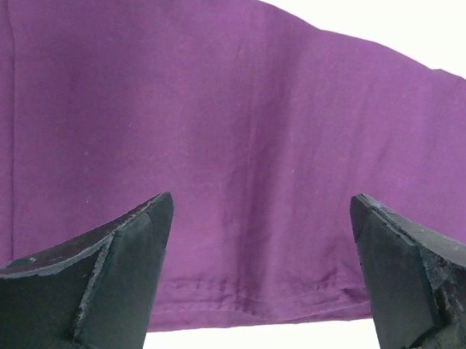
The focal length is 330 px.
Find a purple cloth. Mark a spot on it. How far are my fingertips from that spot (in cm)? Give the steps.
Where the fingertips would meet: pixel (262, 202), depth ≈ 14.9 cm
Purple cloth: pixel (144, 81), depth ≈ 27.0 cm
Ahead = object depth − fingertip depth = 27.0 − 14.9 = 12.1 cm
Right of the fingertips ≈ -9.8 cm
Down from the fingertips ≈ -8.5 cm
Straight-line distance = √(ahead² + right² + down²) = √(12.1² + (-9.8)² + (-8.5)²) = 17.7 cm
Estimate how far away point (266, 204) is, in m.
0.33
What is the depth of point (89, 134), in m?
0.26
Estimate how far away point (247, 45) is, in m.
0.30
